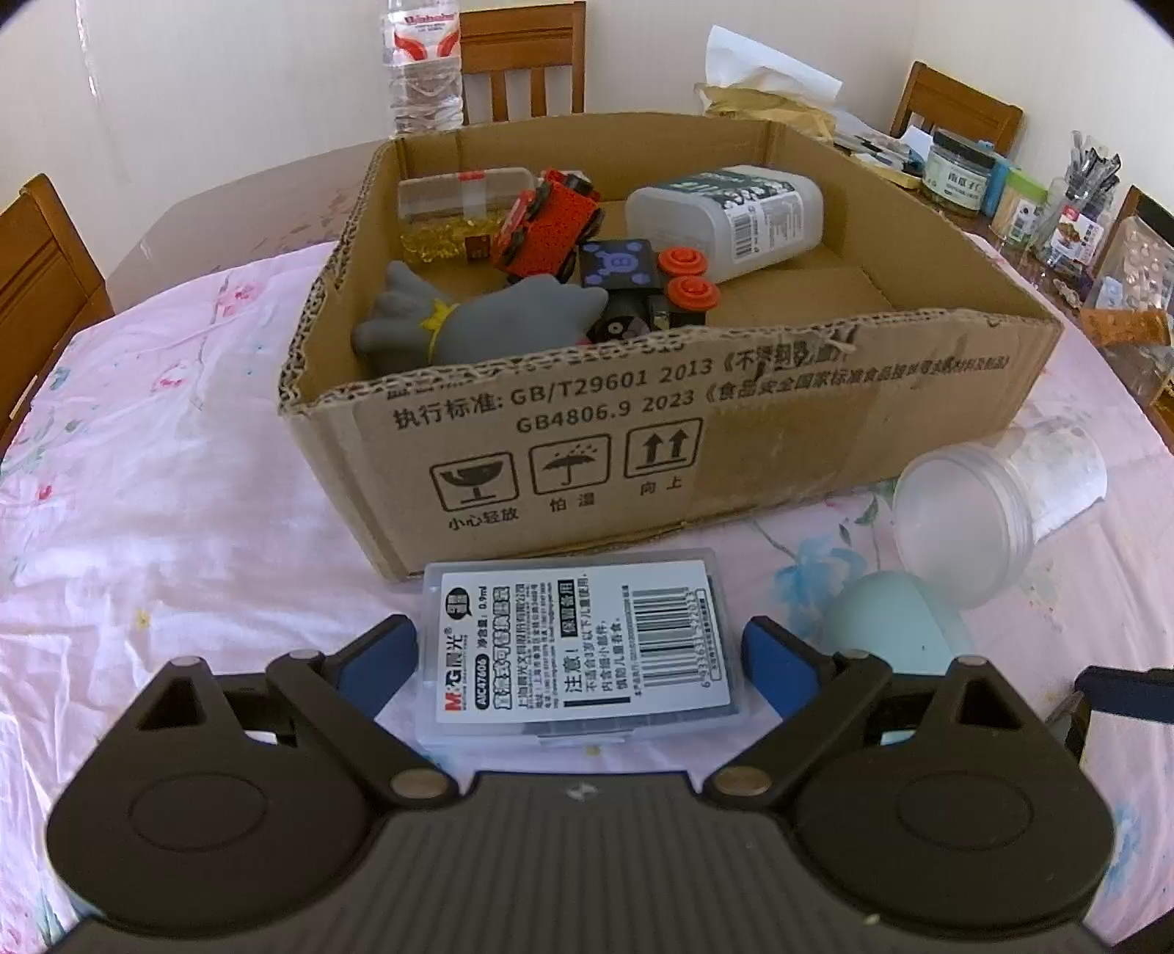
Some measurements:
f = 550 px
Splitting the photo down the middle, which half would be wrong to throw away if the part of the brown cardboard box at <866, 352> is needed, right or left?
Right
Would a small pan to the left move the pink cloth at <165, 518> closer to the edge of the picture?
No
